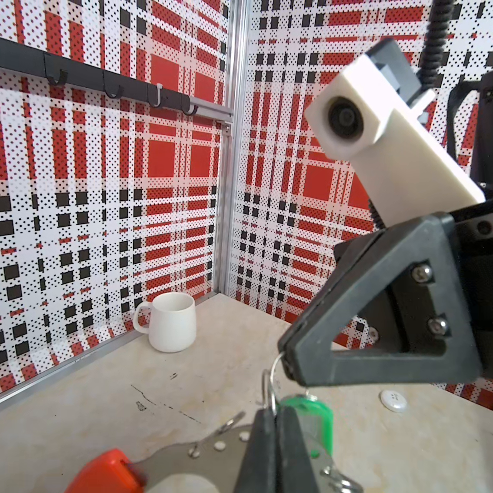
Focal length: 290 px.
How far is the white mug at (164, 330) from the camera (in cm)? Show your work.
Physical size ≈ 11.2 cm
Edges: (164, 293), (164, 351)
Apparent size = 351 − 293 = 58 px
Depth = focal length × physical size ÷ apparent size = 290 × 11.2 ÷ 58 = 56.0 cm
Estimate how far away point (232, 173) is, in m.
0.808
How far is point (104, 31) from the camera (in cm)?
46.0
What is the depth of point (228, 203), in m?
0.836
